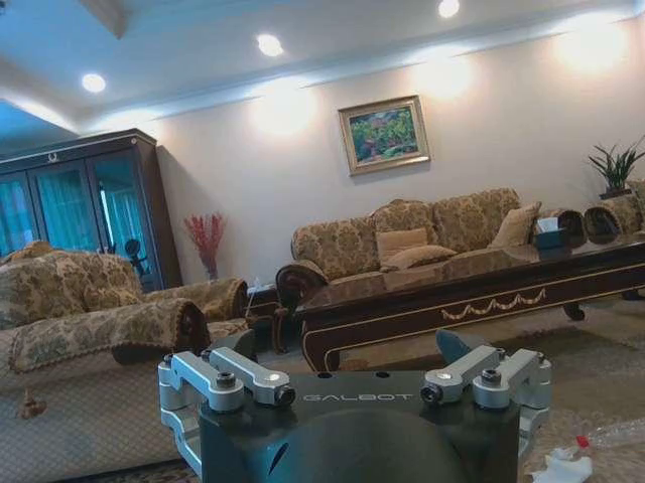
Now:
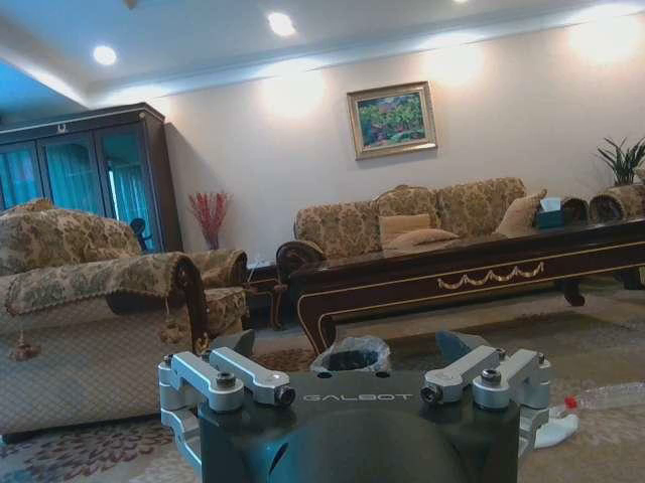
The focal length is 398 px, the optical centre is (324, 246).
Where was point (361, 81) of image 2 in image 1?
[352, 97]
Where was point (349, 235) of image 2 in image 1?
[347, 253]
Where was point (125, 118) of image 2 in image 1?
[117, 144]
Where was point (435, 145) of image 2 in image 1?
[428, 158]
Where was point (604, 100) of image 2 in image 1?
[592, 107]
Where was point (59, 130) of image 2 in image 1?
[51, 159]
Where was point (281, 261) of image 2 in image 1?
[281, 284]
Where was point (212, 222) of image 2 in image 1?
[208, 245]
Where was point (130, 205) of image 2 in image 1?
[125, 230]
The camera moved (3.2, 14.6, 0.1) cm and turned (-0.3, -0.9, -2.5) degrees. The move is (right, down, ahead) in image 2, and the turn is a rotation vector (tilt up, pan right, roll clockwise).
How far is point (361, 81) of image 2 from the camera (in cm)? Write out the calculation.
Same point in image 1: (352, 97)
Lens distortion: small
With the camera's turn undone = (352, 97) rotated by (0.3, 0.9, 2.5) degrees = (365, 96)
Parallax in y = 96 - 81 = 15 px
Pixels from centre = 96 - 246 = -150 px
Depth = (focal length * move down - pixels from centre * move ahead) / parallax = (398 * 14.6 - (-150) * 0.1) / 15 = (5810.8 - (-15)) / 15 = 5825.8 / 15 = 388.4 cm
